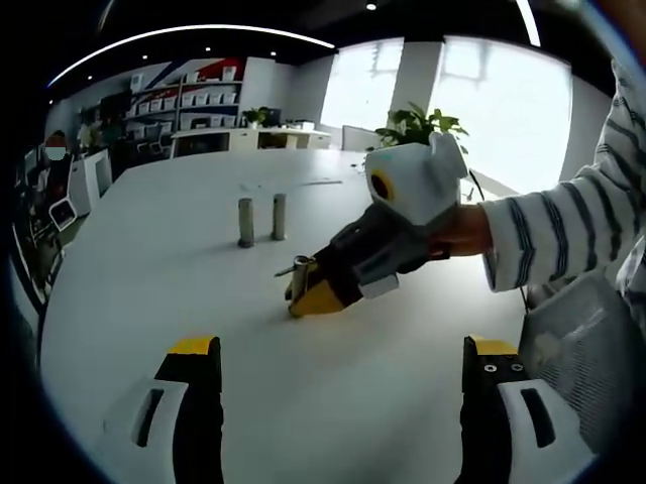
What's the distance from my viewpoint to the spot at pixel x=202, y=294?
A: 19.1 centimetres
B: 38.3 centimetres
A
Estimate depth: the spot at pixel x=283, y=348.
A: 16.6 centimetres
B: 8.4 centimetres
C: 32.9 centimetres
A
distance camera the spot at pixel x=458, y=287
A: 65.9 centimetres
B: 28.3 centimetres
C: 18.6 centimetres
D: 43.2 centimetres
B
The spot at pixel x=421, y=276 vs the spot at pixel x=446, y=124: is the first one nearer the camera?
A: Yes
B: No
A
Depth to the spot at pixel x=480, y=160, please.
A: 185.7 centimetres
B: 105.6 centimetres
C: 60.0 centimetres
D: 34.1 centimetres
A
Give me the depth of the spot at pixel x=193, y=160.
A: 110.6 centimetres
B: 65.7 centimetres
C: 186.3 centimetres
B
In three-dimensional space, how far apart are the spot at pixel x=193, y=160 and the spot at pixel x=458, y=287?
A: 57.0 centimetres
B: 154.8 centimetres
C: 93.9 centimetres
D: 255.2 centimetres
C
